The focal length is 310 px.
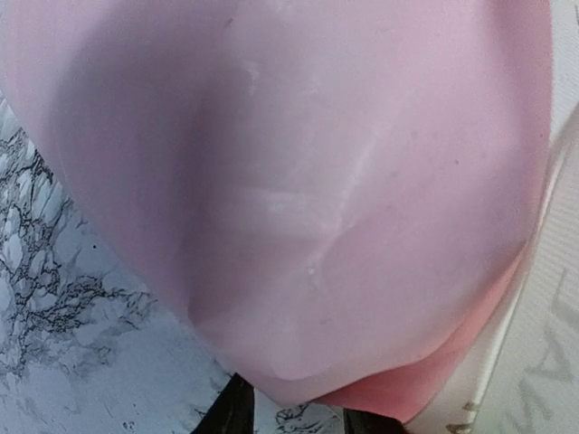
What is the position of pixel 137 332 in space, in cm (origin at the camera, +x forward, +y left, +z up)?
(11.9, 7.1, -4.9)

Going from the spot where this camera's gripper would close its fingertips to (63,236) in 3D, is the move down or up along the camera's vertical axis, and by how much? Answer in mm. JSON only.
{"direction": "up", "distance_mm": 46}

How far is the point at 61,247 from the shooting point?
5.06 inches

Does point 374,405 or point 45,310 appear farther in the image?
point 45,310

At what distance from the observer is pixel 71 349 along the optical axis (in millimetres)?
129

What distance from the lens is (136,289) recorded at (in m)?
0.119

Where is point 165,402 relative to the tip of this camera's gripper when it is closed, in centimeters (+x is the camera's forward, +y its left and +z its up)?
(2.4, 6.2, -3.1)

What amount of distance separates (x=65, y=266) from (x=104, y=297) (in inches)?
1.30

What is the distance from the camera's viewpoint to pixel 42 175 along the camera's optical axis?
133 millimetres

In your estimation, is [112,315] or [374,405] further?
[112,315]

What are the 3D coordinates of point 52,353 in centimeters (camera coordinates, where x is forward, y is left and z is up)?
(13.3, 14.8, -7.9)

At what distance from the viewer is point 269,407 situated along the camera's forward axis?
0.352 ft

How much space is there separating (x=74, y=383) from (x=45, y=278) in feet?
0.211

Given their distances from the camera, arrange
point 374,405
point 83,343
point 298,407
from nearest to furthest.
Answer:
point 374,405
point 298,407
point 83,343

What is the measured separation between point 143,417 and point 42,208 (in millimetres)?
127

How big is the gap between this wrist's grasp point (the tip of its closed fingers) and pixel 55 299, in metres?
0.140

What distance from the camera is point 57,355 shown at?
5.20 inches

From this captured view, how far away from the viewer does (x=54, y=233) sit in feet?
0.426

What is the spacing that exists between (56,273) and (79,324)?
3.1cm

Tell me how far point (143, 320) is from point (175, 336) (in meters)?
0.018

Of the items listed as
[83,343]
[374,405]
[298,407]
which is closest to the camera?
[374,405]

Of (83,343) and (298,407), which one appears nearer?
(298,407)

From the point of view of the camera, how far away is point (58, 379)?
0.437ft

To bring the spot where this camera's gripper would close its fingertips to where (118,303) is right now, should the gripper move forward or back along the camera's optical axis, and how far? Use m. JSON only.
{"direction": "forward", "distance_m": 0.028}

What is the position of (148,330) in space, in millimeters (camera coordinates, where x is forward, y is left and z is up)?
(118, 64, -47)

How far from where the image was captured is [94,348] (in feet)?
0.410

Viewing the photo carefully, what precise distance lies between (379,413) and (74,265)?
0.490 feet
